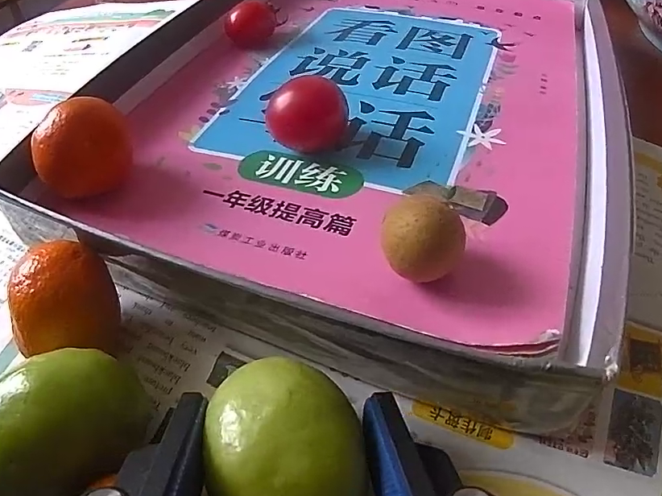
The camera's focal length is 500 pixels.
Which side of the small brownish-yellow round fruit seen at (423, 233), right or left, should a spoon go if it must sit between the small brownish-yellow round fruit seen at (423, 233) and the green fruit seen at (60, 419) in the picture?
Left
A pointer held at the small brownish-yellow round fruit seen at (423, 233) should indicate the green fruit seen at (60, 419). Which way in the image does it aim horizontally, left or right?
Left
